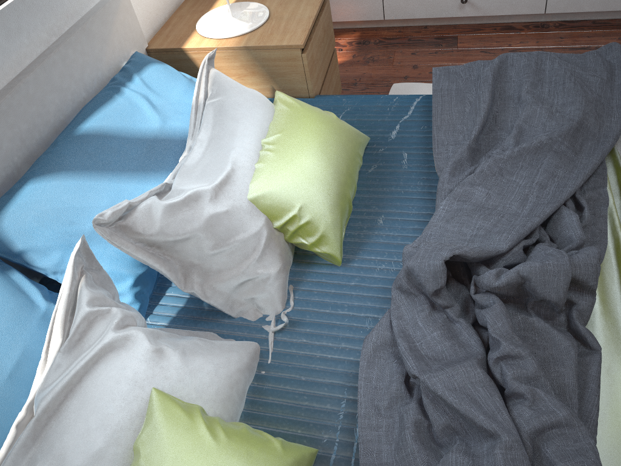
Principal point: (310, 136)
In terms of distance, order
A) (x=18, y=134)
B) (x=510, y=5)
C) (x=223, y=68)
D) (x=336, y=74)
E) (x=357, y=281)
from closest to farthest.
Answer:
(x=357, y=281) < (x=18, y=134) < (x=223, y=68) < (x=336, y=74) < (x=510, y=5)

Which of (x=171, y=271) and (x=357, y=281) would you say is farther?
(x=357, y=281)

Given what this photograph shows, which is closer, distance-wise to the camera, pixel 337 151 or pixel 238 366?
pixel 238 366

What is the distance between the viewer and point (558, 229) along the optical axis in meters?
1.13

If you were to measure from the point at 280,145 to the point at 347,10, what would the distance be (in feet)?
5.21

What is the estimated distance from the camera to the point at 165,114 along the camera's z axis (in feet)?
5.23

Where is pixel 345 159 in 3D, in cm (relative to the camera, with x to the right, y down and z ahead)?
(9, 6, 141)

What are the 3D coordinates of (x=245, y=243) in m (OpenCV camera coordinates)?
(-0.15, 0.25, 1.23)

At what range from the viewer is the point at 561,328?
1.00m

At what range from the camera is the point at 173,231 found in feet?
3.81

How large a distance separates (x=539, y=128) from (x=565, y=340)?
0.59 m

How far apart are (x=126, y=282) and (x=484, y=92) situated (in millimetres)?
1081

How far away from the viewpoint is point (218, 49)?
1.85 meters

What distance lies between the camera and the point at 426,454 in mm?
869

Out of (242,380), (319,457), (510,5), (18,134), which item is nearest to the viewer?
(319,457)

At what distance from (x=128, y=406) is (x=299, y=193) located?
22.6 inches

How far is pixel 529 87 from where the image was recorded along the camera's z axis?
1518mm

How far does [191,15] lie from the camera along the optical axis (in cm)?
208

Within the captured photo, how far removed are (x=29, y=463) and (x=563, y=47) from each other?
2.44 metres

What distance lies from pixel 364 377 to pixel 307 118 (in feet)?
2.27

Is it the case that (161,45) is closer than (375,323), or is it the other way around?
(375,323)

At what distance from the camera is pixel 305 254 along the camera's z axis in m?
1.35

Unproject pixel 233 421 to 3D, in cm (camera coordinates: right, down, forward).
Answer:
(-15, 55, 102)
